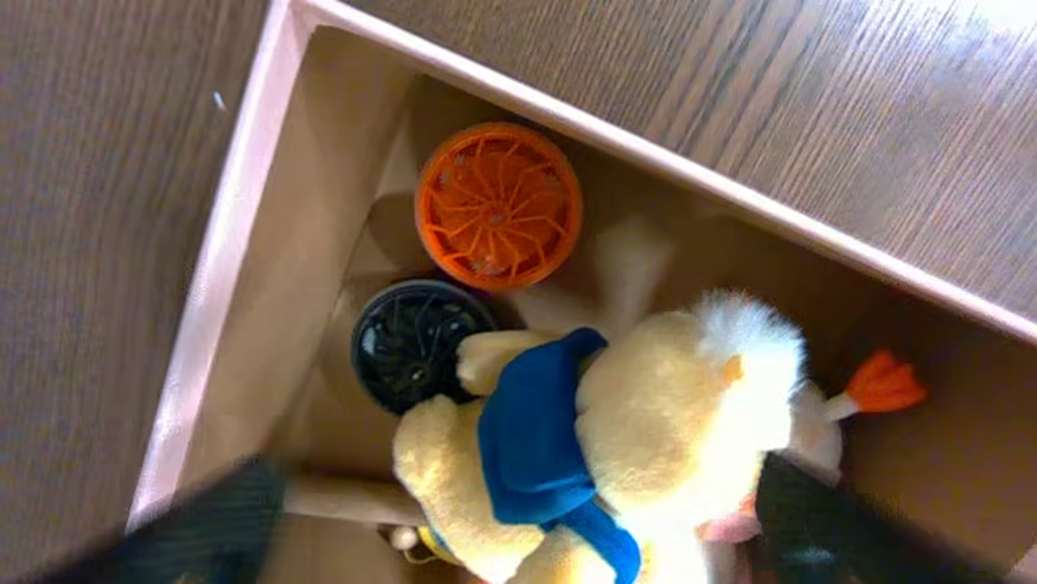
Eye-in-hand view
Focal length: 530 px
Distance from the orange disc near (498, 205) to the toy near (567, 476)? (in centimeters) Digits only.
8.5
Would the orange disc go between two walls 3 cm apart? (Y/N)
N.
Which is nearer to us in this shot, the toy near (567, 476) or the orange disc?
toy
